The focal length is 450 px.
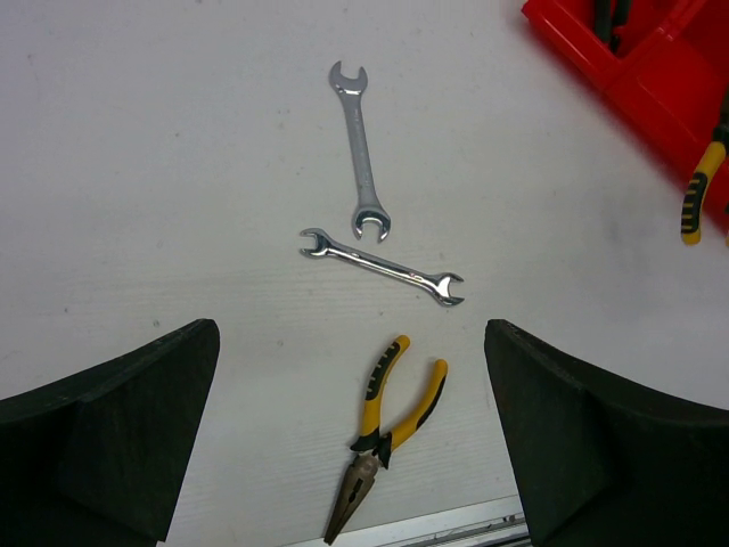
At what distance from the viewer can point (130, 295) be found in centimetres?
32.2

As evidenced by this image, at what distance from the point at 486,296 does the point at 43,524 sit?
360 millimetres

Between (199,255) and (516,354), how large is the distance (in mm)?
280

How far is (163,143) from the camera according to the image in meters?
0.350

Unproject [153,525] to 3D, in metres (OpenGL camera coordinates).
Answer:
(-0.052, -0.059, -0.106)

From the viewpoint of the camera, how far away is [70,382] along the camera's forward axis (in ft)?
0.301

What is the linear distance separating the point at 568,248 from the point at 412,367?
0.197 meters

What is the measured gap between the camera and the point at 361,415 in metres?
0.346

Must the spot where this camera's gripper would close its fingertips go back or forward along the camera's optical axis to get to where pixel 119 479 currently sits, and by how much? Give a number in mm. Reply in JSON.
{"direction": "back", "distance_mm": 58}

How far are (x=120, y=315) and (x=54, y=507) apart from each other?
0.274 m

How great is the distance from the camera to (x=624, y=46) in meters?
0.478

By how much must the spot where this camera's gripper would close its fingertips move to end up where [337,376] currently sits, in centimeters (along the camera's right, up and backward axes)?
(-1.7, -5.9, -19.8)

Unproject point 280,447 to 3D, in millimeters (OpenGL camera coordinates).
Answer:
(-64, -123, -327)

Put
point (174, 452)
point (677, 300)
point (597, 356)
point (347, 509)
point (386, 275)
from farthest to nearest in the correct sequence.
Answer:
point (677, 300), point (597, 356), point (386, 275), point (347, 509), point (174, 452)

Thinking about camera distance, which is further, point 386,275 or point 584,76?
point 584,76

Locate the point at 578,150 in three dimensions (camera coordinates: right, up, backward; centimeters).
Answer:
(21.6, 13.2, -45.4)

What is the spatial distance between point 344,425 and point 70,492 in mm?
277

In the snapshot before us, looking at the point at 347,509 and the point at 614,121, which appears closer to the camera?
the point at 347,509

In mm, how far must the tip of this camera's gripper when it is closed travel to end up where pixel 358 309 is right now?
213

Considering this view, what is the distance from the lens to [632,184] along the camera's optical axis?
0.464 meters

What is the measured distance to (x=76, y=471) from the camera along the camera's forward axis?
3.11 inches

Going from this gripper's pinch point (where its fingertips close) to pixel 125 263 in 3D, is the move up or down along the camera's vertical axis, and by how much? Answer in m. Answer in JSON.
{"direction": "up", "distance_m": 0.028}

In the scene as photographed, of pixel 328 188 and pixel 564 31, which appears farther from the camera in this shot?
pixel 564 31

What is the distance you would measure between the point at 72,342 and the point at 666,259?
1.772ft

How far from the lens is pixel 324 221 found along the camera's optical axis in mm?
370

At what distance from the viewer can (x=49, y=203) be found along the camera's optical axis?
32.0 cm

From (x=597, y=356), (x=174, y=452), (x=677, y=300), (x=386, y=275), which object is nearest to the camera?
(x=174, y=452)
